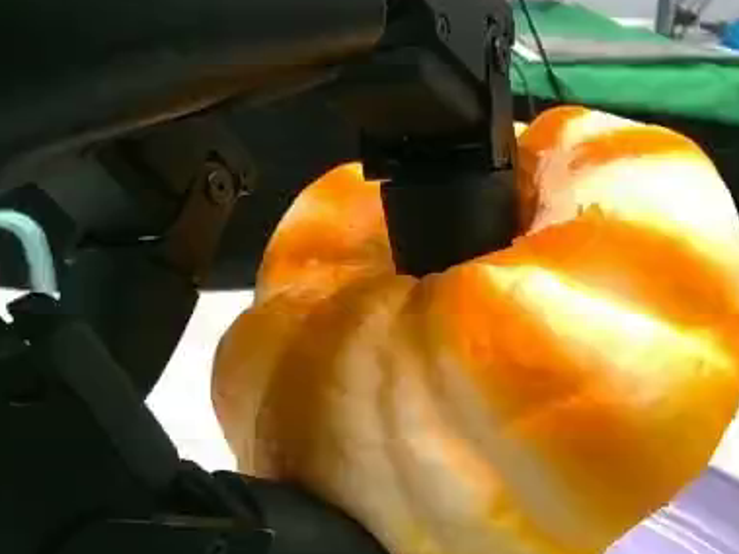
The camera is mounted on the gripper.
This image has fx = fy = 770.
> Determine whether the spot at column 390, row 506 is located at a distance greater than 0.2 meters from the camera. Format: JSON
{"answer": false}
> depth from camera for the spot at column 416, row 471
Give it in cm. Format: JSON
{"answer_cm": 11.6}
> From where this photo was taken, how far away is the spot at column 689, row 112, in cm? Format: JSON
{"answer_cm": 82.1}
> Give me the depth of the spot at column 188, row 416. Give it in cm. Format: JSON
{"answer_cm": 36.1}
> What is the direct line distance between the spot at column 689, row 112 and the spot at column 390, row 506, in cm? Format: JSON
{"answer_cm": 81.2}
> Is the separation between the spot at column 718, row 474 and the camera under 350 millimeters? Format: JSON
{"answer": true}
